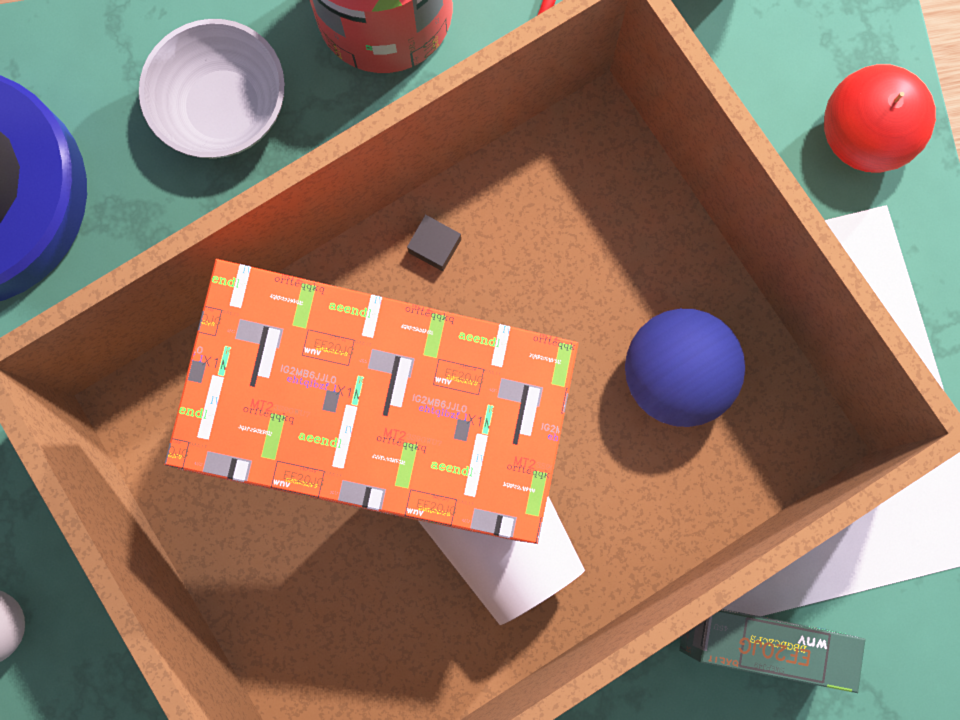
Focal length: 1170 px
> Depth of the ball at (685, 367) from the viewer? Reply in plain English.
Estimated at 629 mm.
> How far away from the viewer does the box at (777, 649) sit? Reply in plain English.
I'd say 605 mm.
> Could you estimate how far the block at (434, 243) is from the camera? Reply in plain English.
The block at (434, 243) sits about 693 mm away.
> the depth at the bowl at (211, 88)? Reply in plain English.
It's about 724 mm away.
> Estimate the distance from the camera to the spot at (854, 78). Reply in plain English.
Depth: 679 mm.
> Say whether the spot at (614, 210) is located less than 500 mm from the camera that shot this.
no
